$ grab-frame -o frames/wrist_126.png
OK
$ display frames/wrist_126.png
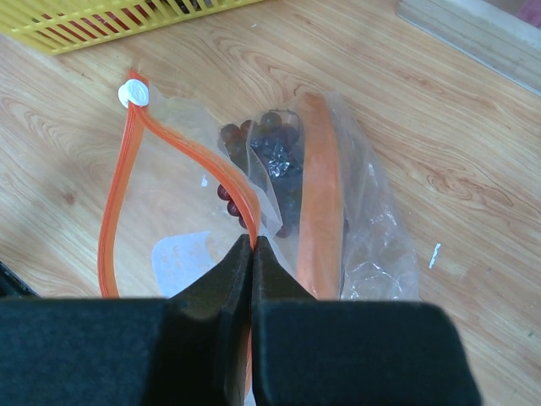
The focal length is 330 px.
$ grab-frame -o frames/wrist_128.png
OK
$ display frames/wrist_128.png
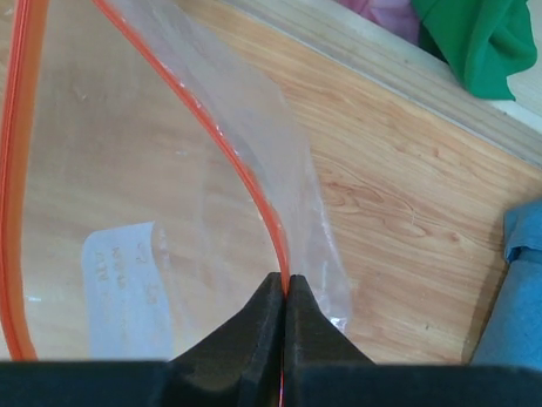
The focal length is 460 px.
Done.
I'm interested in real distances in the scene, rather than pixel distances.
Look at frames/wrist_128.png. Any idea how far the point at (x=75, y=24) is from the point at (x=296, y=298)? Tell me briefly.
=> Roughly 34.3 centimetres in a straight line.
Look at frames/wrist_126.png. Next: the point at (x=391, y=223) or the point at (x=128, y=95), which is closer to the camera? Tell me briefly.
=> The point at (x=128, y=95) is closest.
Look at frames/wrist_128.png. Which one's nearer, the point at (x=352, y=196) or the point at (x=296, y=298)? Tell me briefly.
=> The point at (x=296, y=298) is nearer the lens.
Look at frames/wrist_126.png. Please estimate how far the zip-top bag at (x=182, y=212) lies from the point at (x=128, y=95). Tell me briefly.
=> Just about 20.3 centimetres.
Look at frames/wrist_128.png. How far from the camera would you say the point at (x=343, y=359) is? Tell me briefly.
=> Close to 7.8 centimetres.
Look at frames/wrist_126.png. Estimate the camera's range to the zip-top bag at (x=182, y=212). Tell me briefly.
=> That's 37.1 centimetres.
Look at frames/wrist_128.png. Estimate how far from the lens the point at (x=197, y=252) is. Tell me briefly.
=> Roughly 36.4 centimetres from the viewpoint.
